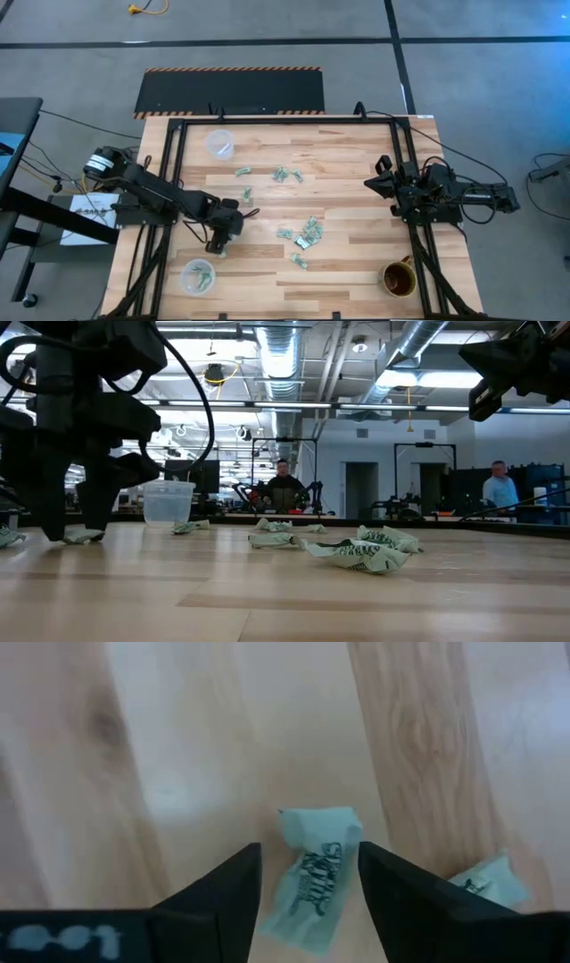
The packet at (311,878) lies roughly 0.009 m from the fingertips.
